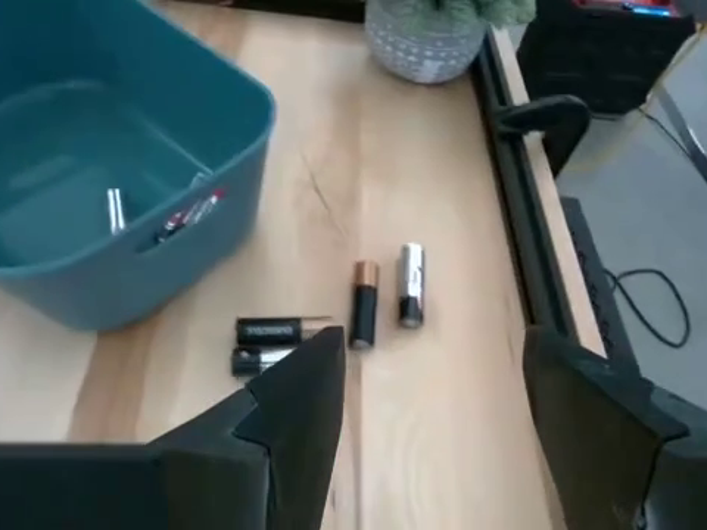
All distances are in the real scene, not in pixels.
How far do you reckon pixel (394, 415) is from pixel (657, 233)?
1557 millimeters
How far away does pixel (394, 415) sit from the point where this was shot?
231 millimeters
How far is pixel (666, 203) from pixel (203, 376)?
1741 millimeters
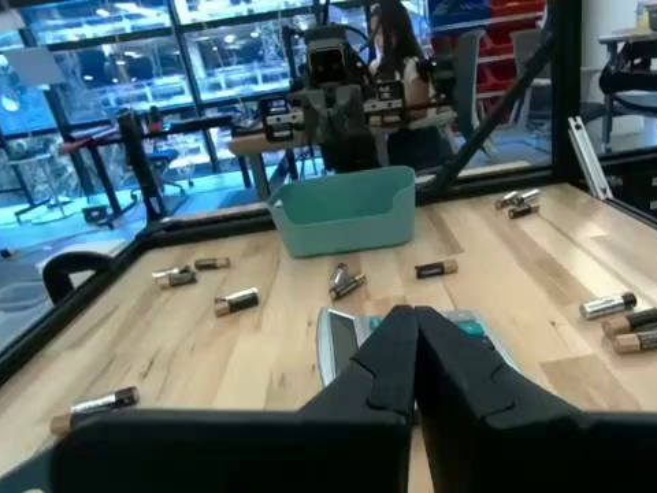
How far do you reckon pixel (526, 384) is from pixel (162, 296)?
478 millimeters
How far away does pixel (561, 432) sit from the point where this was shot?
36 millimeters
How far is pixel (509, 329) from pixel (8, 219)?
4437 millimeters
